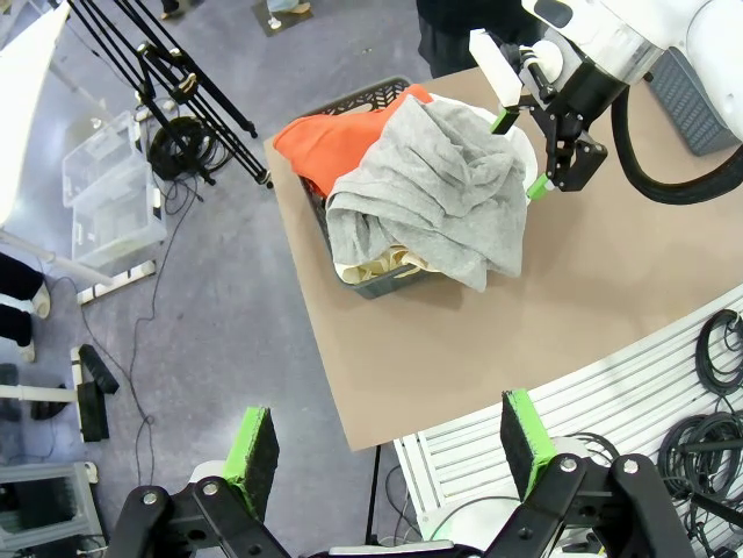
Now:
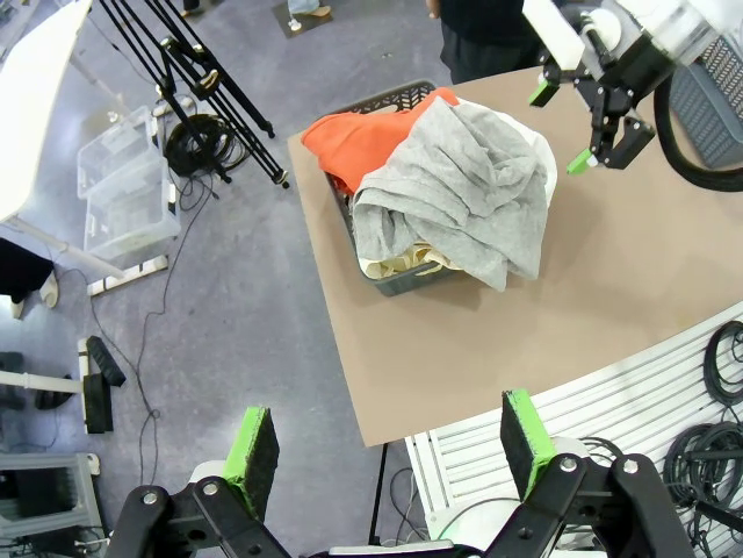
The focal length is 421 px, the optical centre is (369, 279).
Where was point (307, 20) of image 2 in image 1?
[286, 18]
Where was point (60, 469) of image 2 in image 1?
[59, 479]
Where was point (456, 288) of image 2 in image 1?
[438, 288]
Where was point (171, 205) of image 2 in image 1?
[156, 209]
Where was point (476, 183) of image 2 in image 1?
[451, 182]
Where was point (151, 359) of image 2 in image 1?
[143, 365]
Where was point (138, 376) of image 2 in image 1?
[131, 382]
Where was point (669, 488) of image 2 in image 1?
[664, 482]
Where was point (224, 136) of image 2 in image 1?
[207, 138]
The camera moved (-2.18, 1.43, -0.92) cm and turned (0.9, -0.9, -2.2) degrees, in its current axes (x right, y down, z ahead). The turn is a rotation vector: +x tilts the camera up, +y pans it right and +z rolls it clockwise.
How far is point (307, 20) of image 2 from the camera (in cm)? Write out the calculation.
Match in image 1: (286, 18)
Lens distortion: too large to triangulate
Depth: about 208.0 cm
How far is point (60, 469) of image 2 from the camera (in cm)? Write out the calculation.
Match in image 1: (59, 479)
Lens distortion: too large to triangulate
Depth: about 137.3 cm
